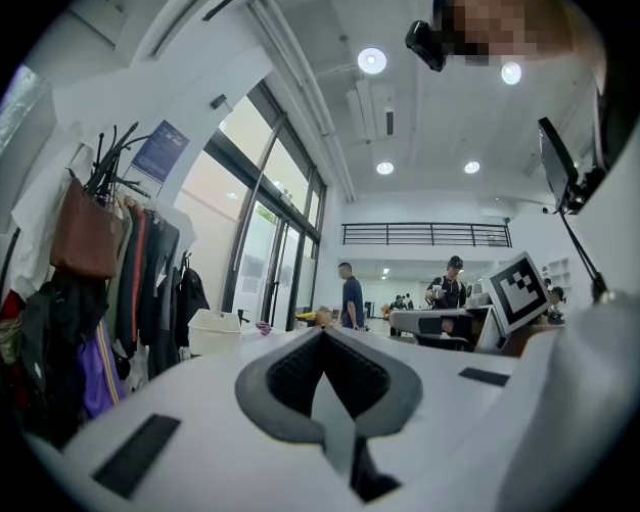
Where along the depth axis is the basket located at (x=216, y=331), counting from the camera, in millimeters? 578 mm
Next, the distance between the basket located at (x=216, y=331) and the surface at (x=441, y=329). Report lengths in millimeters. 787 mm
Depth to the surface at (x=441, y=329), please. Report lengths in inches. 5.3 in
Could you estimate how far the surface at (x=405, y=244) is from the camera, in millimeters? 4594 mm
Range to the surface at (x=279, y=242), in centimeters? 267.0 cm
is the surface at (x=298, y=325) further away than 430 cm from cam no
